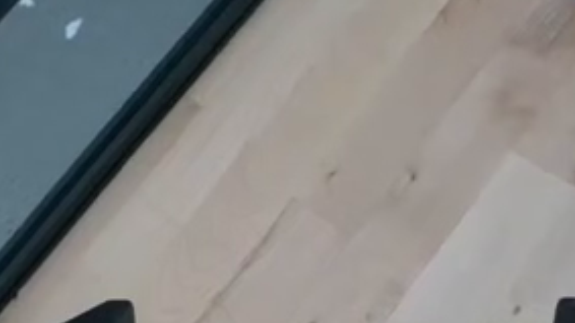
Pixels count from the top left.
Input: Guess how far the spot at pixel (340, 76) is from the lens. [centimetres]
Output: Approx. 45.2 centimetres
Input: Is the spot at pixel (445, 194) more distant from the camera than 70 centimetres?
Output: No
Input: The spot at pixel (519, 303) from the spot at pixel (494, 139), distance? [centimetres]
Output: Approx. 10.4 centimetres
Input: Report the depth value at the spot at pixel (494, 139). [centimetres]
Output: Approx. 41.3 centimetres
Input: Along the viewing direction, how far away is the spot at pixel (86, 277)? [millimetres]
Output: Approx. 429 millimetres
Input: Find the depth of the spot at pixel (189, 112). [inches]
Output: Approx. 18.3 inches
